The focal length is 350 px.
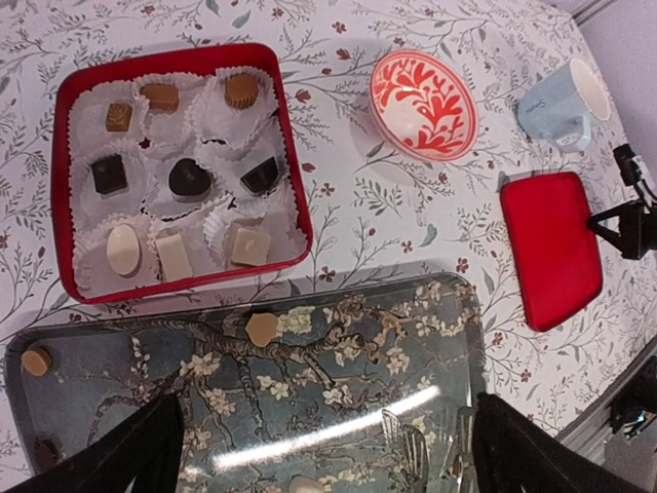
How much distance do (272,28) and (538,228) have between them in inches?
15.22

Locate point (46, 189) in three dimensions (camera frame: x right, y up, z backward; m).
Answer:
(-0.249, 0.046, -0.242)

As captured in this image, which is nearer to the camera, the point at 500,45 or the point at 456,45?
the point at 456,45

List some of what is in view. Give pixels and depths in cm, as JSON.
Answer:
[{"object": "red box", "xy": [294, 196], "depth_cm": 27.0}]

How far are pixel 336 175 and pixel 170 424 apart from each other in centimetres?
26.1

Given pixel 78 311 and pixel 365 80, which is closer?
pixel 78 311

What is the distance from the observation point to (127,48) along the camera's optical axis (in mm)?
276

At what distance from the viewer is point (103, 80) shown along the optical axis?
23.2 centimetres

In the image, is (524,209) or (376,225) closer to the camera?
(376,225)

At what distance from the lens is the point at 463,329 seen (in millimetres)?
330

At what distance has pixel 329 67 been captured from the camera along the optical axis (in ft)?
1.086

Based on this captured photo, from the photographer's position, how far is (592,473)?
4.7 centimetres

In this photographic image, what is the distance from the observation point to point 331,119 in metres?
0.323

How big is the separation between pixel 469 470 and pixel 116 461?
38.2 centimetres

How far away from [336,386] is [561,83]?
39.9 centimetres

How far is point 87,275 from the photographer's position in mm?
227

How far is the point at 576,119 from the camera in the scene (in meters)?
0.313

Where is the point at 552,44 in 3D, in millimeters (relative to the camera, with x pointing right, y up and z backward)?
(410, 354, -472)
